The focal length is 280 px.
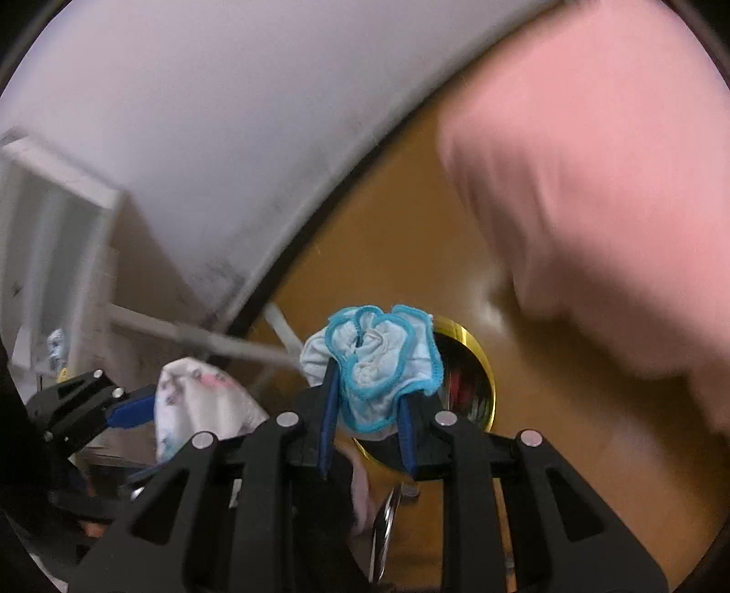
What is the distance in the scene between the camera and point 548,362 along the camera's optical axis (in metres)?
0.52

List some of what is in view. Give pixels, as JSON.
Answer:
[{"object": "gold-rimmed bin", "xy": [470, 361]}]

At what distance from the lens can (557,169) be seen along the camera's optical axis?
0.23 meters

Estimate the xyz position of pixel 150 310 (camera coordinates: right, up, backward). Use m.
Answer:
(-0.697, -0.036, -0.701)

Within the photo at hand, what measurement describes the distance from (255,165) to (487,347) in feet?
2.56

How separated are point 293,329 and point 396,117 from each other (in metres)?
0.85

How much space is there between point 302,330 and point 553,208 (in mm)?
785

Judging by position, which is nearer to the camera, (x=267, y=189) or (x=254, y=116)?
(x=254, y=116)

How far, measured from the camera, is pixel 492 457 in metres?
0.07

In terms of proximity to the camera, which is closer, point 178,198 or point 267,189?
point 178,198

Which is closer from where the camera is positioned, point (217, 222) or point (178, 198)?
point (178, 198)

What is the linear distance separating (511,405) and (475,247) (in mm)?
407

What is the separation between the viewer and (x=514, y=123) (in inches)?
10.05

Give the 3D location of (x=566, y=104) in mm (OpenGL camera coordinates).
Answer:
(263, 258, -228)

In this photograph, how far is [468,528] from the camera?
40 mm

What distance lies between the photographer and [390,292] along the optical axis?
0.77 metres

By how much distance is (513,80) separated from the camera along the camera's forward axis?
0.895 feet

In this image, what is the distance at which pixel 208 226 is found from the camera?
703 mm
